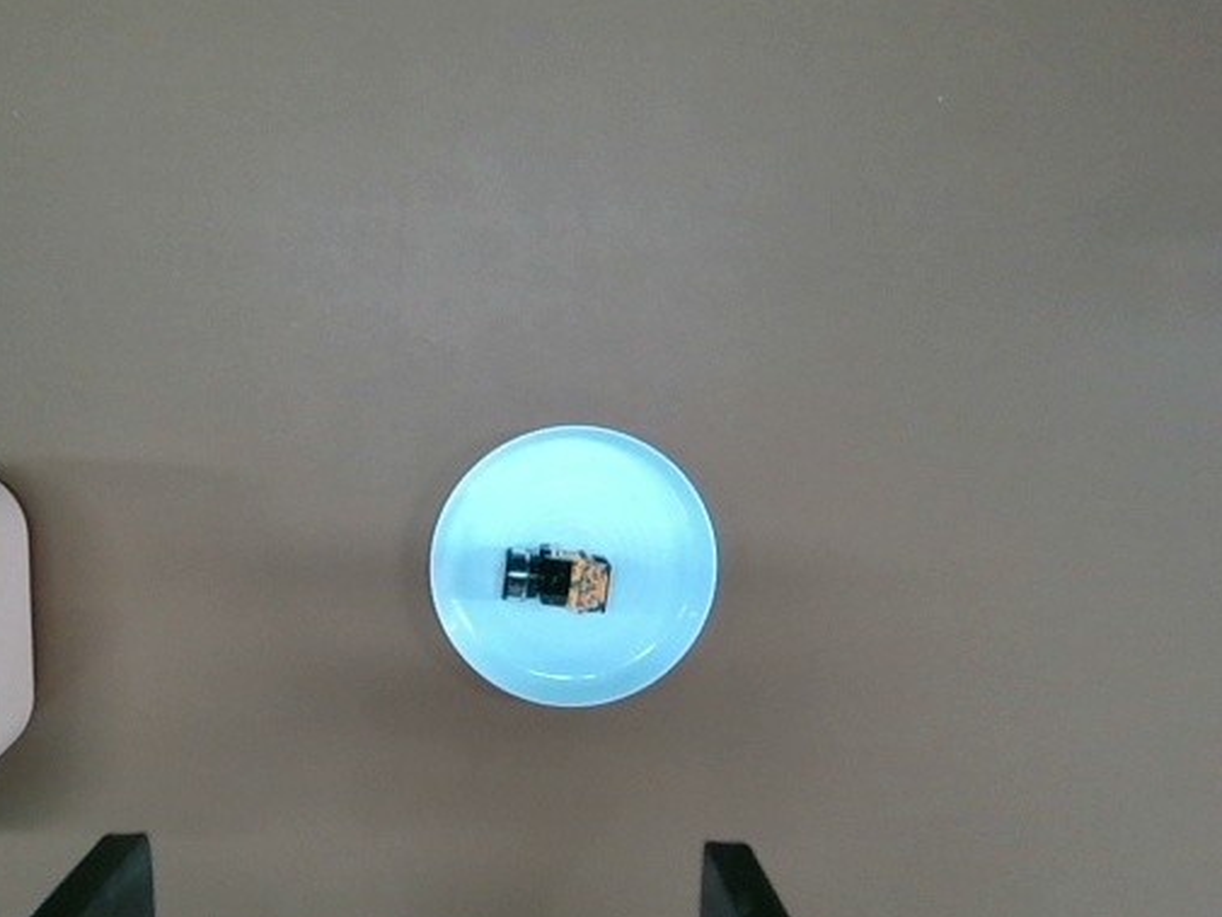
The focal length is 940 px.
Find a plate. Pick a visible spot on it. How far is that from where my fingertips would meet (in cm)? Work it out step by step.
Where the fingertips would meet: pixel (435, 864), depth ≈ 16.4 cm
Plate: pixel (574, 489), depth ≈ 61.2 cm
Ahead = object depth − fingertip depth = 61.2 − 16.4 = 44.8 cm
Right of the fingertips ≈ 6.1 cm
Down from the fingertips ≈ -8.2 cm
Distance = √(ahead² + right² + down²) = √(44.8² + 6.1² + (-8.2)²) = 46.0 cm
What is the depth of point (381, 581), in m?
0.62
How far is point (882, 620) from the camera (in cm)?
62.7
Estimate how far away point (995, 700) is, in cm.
63.7
